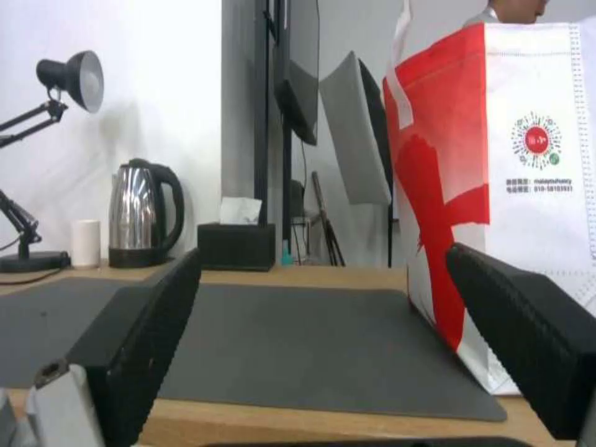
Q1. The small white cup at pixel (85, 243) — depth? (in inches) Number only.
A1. 31.4

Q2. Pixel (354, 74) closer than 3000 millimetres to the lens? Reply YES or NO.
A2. YES.

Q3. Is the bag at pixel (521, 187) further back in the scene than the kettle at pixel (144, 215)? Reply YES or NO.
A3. NO.

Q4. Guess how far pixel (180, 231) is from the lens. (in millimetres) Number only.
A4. 902

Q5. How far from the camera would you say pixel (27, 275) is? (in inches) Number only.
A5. 29.0

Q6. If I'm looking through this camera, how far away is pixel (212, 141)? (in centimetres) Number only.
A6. 93.2

